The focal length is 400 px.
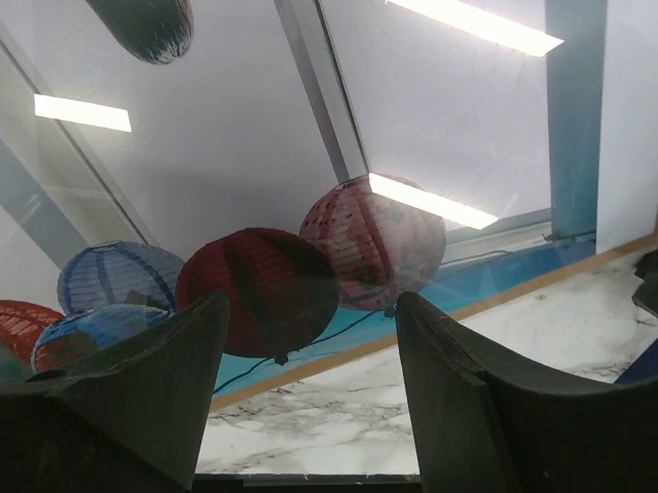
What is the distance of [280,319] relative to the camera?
162mm

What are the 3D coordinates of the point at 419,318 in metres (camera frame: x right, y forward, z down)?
(0.025, 0.114, 0.019)

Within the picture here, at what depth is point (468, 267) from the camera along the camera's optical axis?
0.543 ft

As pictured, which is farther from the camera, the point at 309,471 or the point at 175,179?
the point at 309,471

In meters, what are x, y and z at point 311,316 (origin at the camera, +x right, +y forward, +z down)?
(-0.008, 0.163, 0.027)

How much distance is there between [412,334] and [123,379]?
0.08 metres

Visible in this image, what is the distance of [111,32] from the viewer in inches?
4.00

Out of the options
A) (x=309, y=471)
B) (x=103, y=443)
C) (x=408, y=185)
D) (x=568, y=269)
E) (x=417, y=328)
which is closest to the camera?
(x=103, y=443)

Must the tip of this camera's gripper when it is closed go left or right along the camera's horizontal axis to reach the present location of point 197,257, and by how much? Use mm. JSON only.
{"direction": "left", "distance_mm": 40}

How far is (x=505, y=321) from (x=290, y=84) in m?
0.15

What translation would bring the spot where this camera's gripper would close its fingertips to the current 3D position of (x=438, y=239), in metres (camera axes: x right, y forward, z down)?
(0.048, 0.006, -0.023)

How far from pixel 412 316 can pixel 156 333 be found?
0.07 meters

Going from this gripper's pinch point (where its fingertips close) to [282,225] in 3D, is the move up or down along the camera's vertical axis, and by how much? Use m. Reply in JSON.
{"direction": "up", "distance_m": 0.028}

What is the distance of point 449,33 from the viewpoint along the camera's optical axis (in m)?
0.12

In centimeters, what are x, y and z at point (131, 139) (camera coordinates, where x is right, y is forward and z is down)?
(-5.8, 11.6, -3.3)

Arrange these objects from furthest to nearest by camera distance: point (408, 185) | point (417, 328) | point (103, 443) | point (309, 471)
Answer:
point (309, 471)
point (408, 185)
point (417, 328)
point (103, 443)

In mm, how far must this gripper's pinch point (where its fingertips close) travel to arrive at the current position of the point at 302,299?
10

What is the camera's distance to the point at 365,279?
0.521 ft

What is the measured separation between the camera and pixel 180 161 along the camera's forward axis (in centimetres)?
12.2

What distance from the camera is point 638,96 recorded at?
0.454 feet

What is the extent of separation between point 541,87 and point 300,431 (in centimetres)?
18.9

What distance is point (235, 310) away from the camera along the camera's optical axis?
15.5cm

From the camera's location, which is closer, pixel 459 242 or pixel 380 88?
pixel 380 88

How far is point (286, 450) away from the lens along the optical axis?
21.8 centimetres

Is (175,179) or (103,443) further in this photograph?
(175,179)

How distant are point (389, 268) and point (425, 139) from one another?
0.05 metres

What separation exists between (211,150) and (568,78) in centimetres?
11.7
